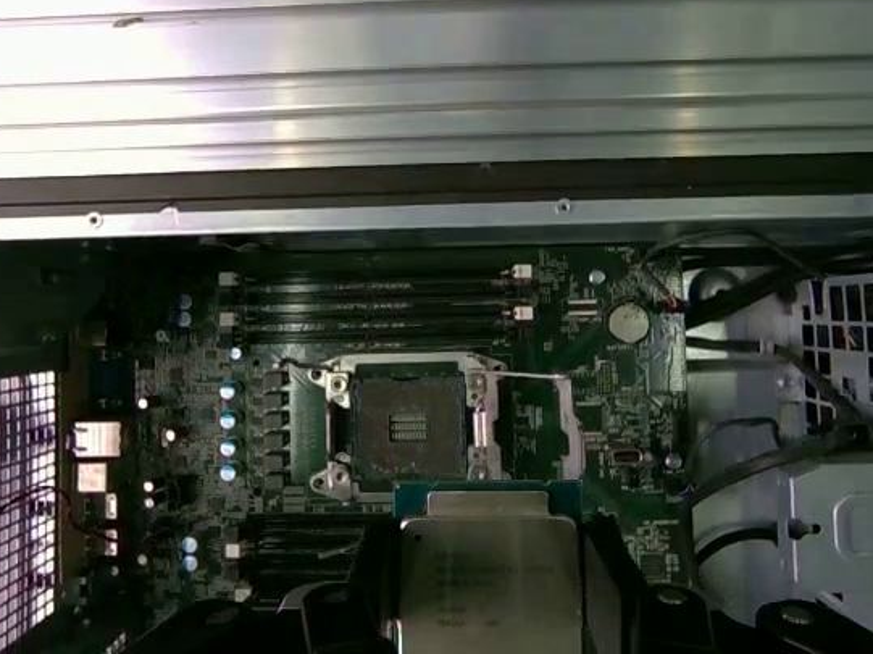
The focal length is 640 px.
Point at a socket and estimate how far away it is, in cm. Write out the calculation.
Location: (404, 423)
Opposite edges: (323, 426), (491, 426)
Size in pixels = 491 − 323 = 168 px
Real size ≈ 8.5 cm
Distance from the camera = focal length × real size ÷ size in pixels = 640 × 8.5 ÷ 168 = 32.4 cm
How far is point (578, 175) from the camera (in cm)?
18.4
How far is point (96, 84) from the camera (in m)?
0.375
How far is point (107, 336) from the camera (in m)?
0.316
